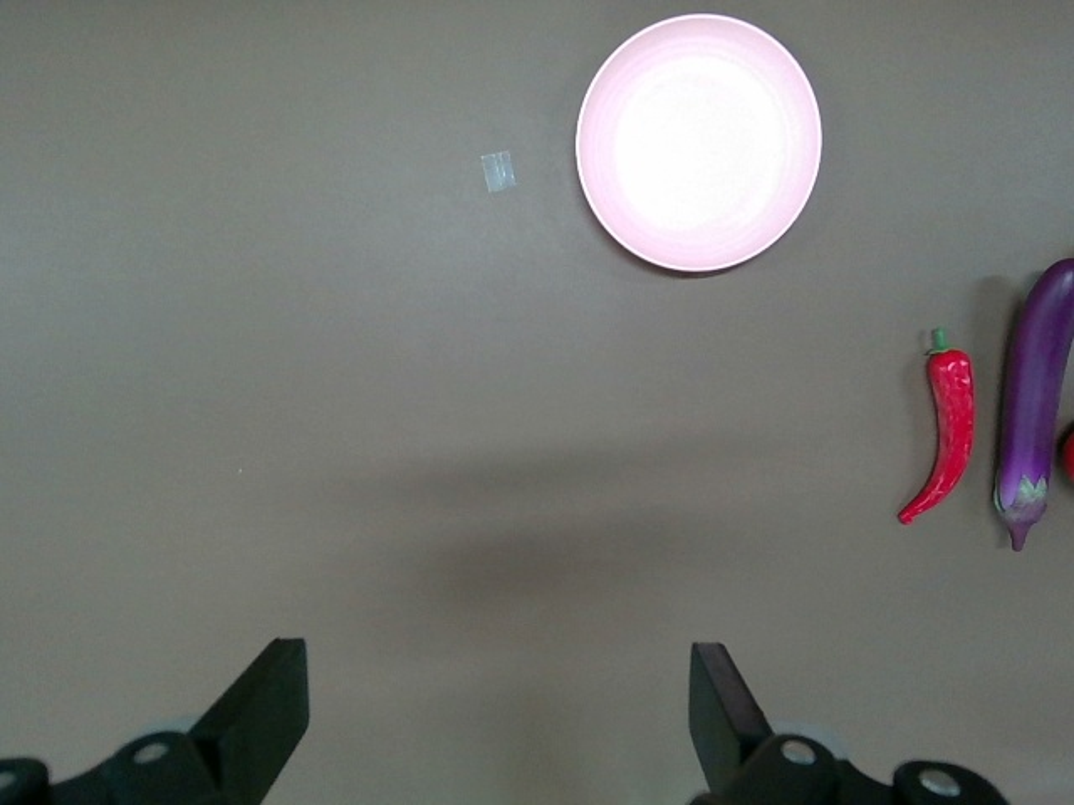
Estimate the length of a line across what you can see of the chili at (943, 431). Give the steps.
True span ≈ 13.8 cm
Edges: (930, 506), (959, 351)
Span in the image = √((959 − 930)² + (506 − 351)²) = 158 px
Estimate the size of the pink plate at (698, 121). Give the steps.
True span ≈ 19.5 cm
Edges: (609, 232), (787, 54)
Span in the image = √((787 − 609)² + (232 − 54)²) = 252 px
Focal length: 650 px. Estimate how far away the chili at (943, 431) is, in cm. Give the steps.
Depth = focal length × true span ÷ span in the image = 650 × 13.8 ÷ 158 = 56.8 cm
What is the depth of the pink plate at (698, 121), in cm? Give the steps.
Depth = focal length × true span ÷ span in the image = 650 × 19.5 ÷ 252 = 50.3 cm
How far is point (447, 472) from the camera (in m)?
0.58
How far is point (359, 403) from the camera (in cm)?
57.3
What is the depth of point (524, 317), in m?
0.56
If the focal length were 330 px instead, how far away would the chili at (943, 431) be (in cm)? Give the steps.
Depth = focal length × true span ÷ span in the image = 330 × 13.8 ÷ 158 = 28.8 cm
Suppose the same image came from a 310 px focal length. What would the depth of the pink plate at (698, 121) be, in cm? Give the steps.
Depth = focal length × true span ÷ span in the image = 310 × 19.5 ÷ 252 = 24.0 cm
